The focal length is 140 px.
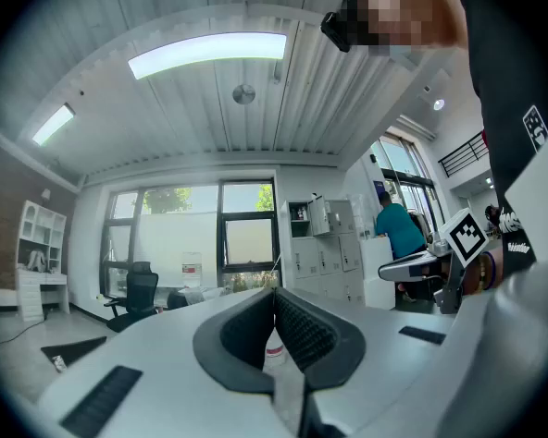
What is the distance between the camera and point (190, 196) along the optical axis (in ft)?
8.069

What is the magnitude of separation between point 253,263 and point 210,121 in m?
2.323

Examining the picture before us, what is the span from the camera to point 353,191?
2559 mm

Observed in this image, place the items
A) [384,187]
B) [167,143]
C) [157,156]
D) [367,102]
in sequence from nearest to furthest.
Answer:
1. [367,102]
2. [167,143]
3. [157,156]
4. [384,187]

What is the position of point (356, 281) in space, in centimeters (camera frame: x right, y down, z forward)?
(110.2, 83.4, 161.0)

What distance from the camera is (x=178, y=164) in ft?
6.919

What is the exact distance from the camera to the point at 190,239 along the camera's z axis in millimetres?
2265

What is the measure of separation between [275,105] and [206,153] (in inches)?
56.00

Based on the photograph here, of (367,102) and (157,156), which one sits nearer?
(367,102)

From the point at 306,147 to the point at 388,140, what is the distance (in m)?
3.879

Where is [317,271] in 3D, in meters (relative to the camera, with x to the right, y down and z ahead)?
(0.516, 0.629, 1.578)

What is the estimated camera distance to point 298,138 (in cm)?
215.1

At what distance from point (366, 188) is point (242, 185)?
256.7 centimetres

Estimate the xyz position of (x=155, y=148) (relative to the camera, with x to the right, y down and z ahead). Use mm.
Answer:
(-2045, -1222, 1824)

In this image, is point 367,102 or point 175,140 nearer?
point 367,102

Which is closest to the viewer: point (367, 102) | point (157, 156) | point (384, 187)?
point (367, 102)

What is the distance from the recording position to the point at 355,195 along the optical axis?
2.340m

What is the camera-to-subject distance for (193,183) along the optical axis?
252.2cm

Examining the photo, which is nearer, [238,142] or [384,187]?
[238,142]

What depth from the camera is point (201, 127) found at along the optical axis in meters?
1.710

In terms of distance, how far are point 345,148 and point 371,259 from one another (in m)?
2.019

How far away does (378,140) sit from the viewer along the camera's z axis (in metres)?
3.537

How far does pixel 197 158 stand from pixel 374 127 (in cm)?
288.4
